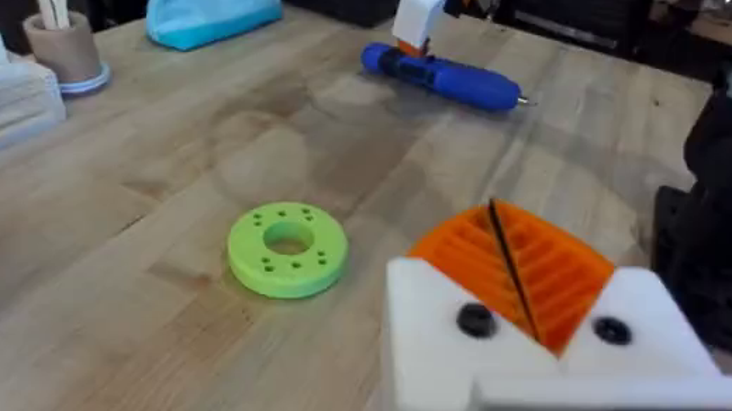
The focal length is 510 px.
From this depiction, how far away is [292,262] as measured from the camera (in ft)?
1.20

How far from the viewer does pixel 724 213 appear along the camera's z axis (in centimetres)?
39.6

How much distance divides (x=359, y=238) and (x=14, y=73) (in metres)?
0.35

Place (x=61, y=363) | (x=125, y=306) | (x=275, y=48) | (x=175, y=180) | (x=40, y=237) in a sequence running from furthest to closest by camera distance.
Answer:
(x=275, y=48), (x=175, y=180), (x=40, y=237), (x=125, y=306), (x=61, y=363)

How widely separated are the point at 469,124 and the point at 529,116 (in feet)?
0.30

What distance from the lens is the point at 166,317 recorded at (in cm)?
33.8

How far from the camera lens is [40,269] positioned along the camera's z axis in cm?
35.5

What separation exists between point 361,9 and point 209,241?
0.53 meters

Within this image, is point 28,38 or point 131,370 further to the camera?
point 28,38

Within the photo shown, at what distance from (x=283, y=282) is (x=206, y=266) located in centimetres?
6.6

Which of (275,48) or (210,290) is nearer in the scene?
(210,290)

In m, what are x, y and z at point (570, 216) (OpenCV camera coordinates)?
(0.193, 0.010, 0.485)

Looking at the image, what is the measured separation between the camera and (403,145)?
547mm

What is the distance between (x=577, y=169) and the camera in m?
0.56

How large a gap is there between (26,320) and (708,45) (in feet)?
5.63

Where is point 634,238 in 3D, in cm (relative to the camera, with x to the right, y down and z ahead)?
(24.5, 3.0, 47.1)

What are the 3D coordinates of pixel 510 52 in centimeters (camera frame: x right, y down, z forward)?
(22.8, -24.2, 80.9)

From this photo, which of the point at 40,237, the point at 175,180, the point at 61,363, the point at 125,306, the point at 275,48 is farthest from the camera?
the point at 275,48

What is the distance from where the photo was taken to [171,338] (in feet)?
1.07

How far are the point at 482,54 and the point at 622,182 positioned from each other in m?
0.33

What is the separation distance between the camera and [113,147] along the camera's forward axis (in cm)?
47.7

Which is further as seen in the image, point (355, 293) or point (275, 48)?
point (275, 48)

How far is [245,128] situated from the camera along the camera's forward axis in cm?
53.2
